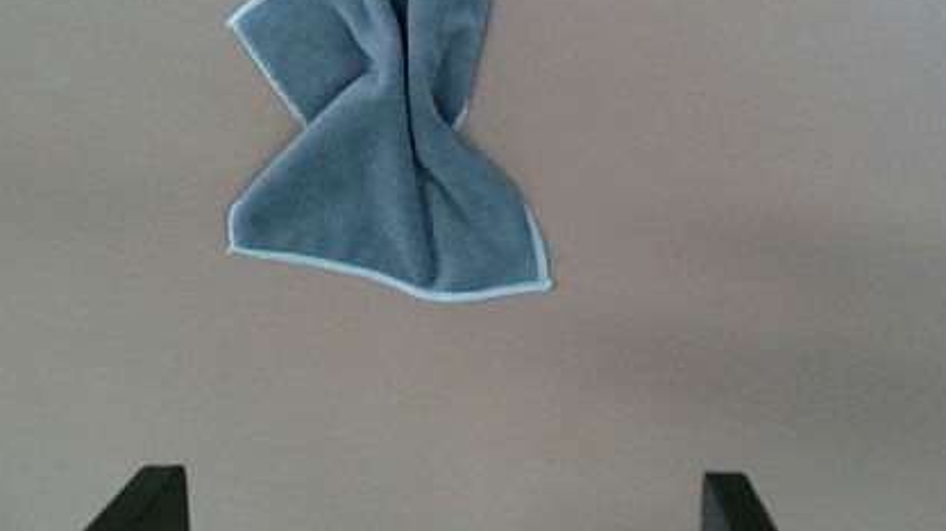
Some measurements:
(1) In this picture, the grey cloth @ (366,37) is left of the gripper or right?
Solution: The grey cloth lies to the gripper's left.
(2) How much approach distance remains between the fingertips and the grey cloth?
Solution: To be level with the grey cloth, the gripper must still advance 40.2 centimeters.
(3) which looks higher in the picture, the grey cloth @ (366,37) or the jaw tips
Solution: In the picture, the grey cloth @ (366,37) appears higher than the jaw tips.
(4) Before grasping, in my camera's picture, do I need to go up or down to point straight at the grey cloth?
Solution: For the jaws to point directly at the grey cloth, the camera frame direction is up.
